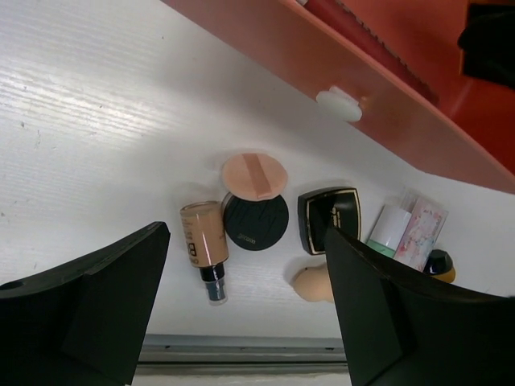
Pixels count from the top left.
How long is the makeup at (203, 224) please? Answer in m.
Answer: It's about 0.098 meters long.
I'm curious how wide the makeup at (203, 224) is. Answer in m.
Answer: I'd say 0.034 meters.
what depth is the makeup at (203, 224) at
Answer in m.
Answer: That's 0.271 meters.
